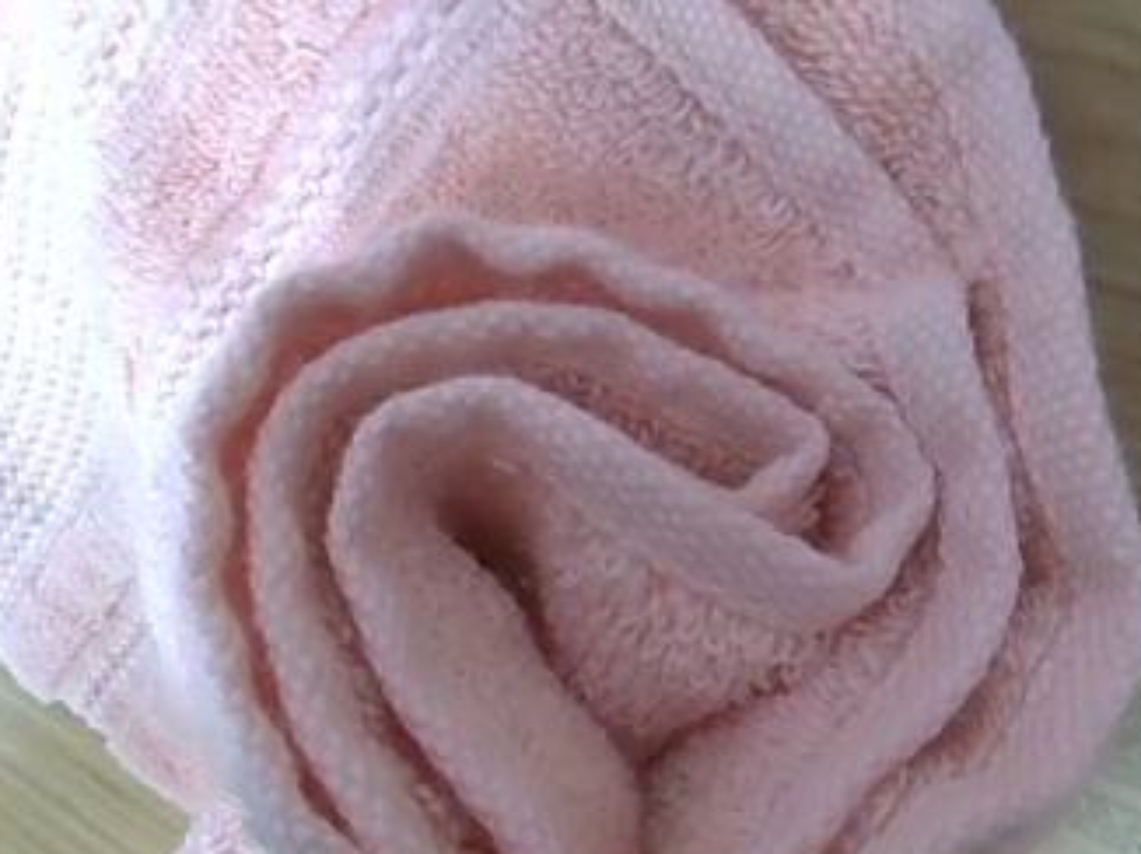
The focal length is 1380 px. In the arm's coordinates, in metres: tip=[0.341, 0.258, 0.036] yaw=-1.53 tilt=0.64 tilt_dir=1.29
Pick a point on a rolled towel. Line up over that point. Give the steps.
Rolled towel: pixel (635, 652)
Where the gripper would land: (733, 661)
Gap right in the picture ≈ 0.020 m (measured in the arm's xy plane; from this camera angle, the point appears left of the landing spot)
Gap up in the picture ≈ 0.044 m
Picture right, in the arm's axes = (cos(yaw), sin(yaw)) = (cos(-1.53), sin(-1.53)) = (0.041, -0.999)
Picture up, in the arm's axes = (-sin(yaw), cos(yaw)) = (0.999, 0.041)
Move = gap right × picture right + gap up × picture up = 0.020 × (0.041, -0.999) + 0.044 × (0.999, 0.041) = (0.045, -0.018) m
New position = tip + move = (0.341, 0.258) + (0.045, -0.018) = (0.386, 0.240) m
Length of the move = √(0.045² + (-0.018)²) = 0.048 m
Already lined up (within 0.02 m)? 0.048 ≥ 0.02, so no
